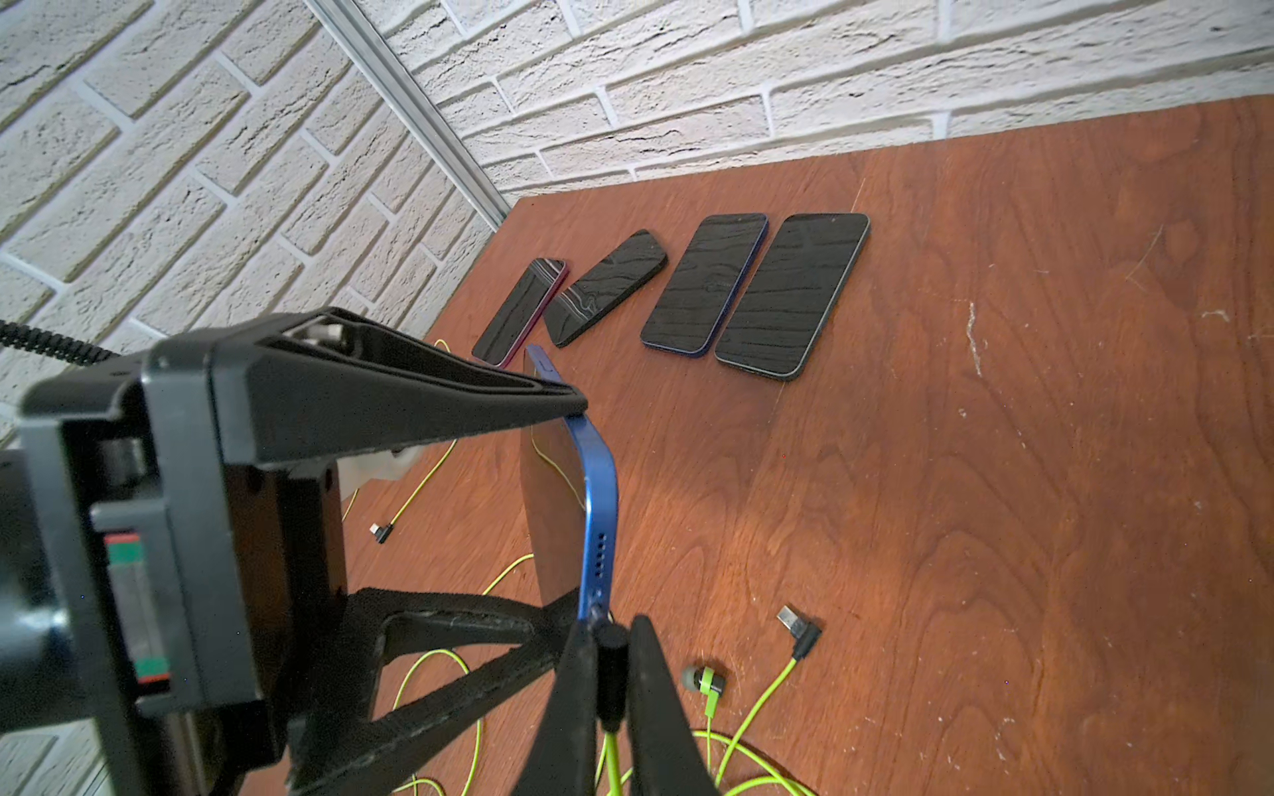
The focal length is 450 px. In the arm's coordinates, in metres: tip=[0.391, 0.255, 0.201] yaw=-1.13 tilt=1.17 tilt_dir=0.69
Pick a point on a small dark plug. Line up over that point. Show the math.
Small dark plug: at (611, 655)
Where the gripper would land: (617, 646)
Error right in the picture ≈ 0.008 m
Error up in the picture ≈ -0.004 m
Picture right, in the arm's axes = (cos(yaw), sin(yaw)) = (cos(-1.13), sin(-1.13)) = (0.427, -0.904)
Picture up, in the arm's axes = (-sin(yaw), cos(yaw)) = (0.904, 0.427)
Move = error right × picture right + error up × picture up = 0.008 × (0.427, -0.904) + (-0.004) × (0.904, 0.427) = (0.000, -0.009) m
Target = tip + move = (0.391, 0.255) + (0.000, -0.009) = (0.391, 0.246) m
Distance to move = √(0.000² + (-0.009)²) = 0.009 m
Lined up to begin with (within 0.02 m)? 0.009 < 0.02, so yes
